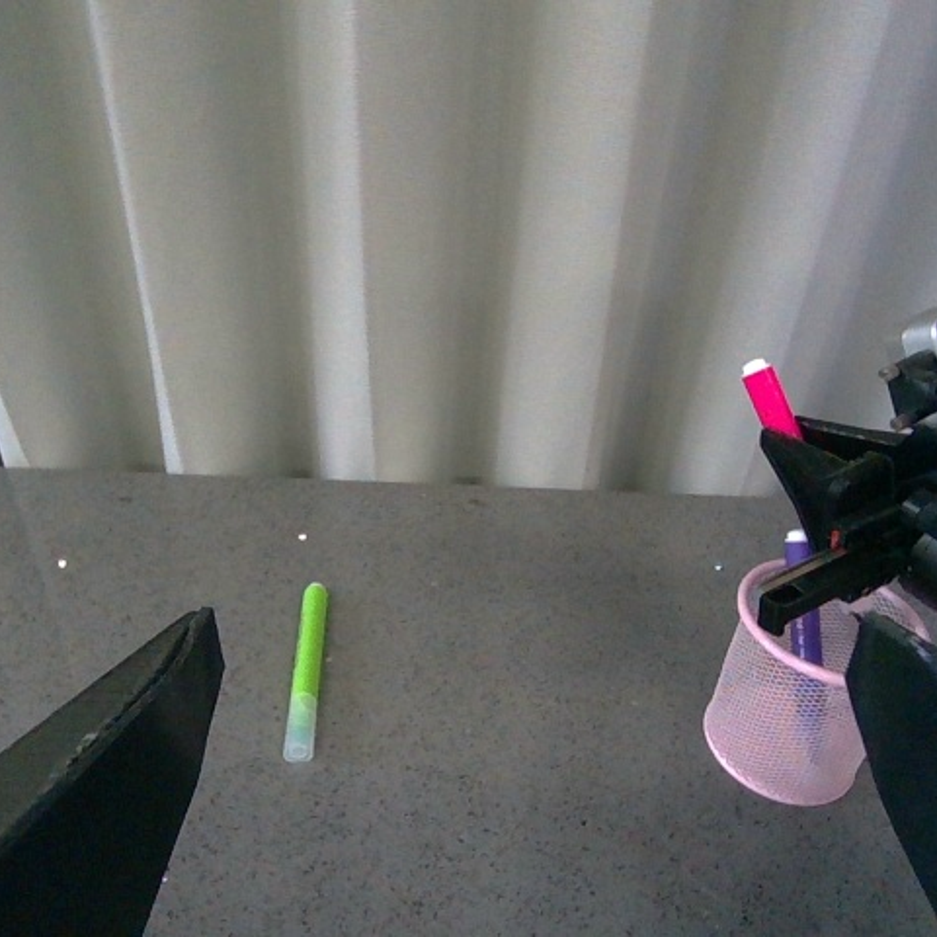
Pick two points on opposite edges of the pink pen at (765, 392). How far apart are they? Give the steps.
Real span ≈ 3.1 cm
Opposite edges: (752, 362), (784, 433)
Span in the image = sqrt((784 - 752)^2 + (433 - 362)^2) = 78 px
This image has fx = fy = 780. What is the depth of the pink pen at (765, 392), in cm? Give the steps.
Depth = focal length * real span / span in the image = 780 * 3.1 / 78 = 31.0 cm
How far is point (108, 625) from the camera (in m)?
0.497
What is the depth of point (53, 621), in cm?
49.9
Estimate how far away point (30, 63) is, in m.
0.511
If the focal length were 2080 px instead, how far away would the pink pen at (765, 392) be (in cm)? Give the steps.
Depth = focal length * real span / span in the image = 2080 * 3.1 / 78 = 82.7 cm
